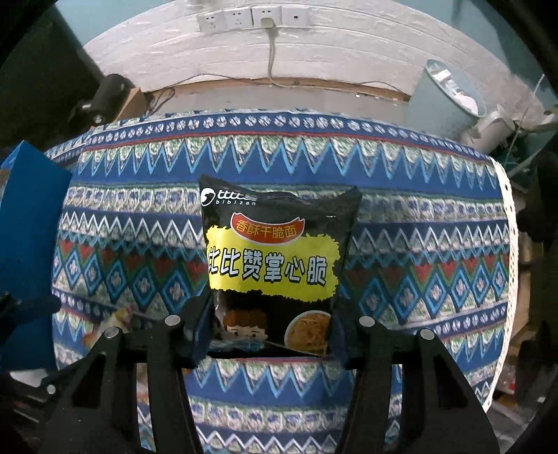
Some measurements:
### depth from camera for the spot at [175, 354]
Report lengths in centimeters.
6.0

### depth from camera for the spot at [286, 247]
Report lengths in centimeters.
9.0

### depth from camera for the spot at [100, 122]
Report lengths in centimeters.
54.8

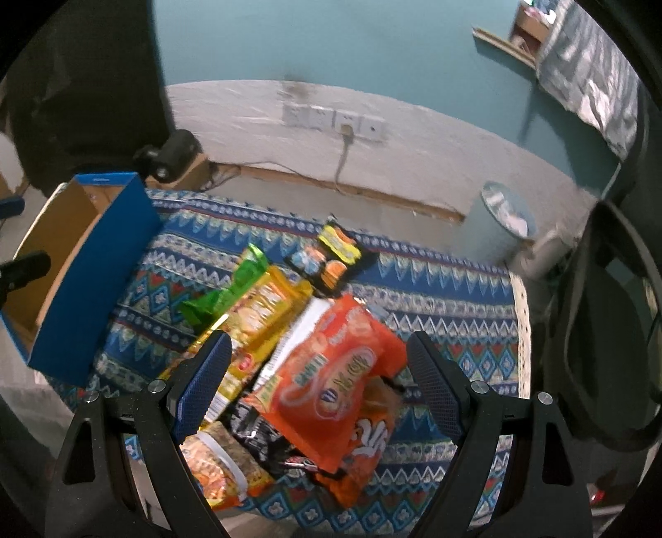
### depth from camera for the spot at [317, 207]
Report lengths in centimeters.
92.4

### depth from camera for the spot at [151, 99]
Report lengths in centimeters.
62.9

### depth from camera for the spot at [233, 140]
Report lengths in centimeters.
86.8

